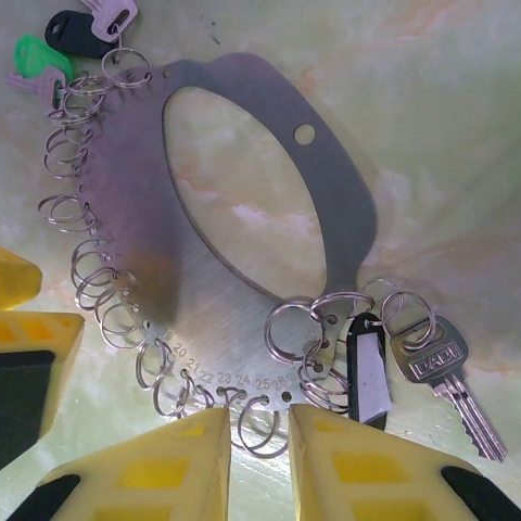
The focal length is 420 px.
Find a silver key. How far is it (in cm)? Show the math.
Position in the image: (435, 366)
Edge pixels: (412, 325), (502, 460)
Size in the image = √((502 - 412)² + (460 - 325)²) = 162 px
Real size ≈ 5.3 cm
Depth = focal length · real size / size in the image = 420 · 5.3 / 162 = 13.7 cm
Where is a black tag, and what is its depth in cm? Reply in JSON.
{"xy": [68, 29], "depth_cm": 21.7}
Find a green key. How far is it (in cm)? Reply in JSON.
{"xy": [35, 54], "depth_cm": 22.5}
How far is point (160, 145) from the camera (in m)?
0.20
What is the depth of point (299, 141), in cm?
17.3
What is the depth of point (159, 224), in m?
0.20
